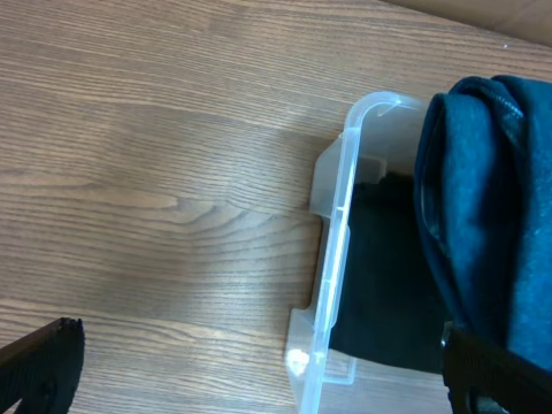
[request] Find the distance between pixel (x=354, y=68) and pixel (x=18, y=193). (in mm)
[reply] Estimated: 366mm.
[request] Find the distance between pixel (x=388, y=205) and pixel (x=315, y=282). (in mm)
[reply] Estimated: 109mm.
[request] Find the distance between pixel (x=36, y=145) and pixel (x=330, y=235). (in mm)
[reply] Estimated: 296mm.
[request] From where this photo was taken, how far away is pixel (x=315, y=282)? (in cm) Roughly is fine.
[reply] Depth: 40cm.
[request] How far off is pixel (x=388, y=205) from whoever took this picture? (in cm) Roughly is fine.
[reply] Close to 37cm.
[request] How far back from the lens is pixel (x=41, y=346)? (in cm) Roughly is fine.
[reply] It's 8cm away.
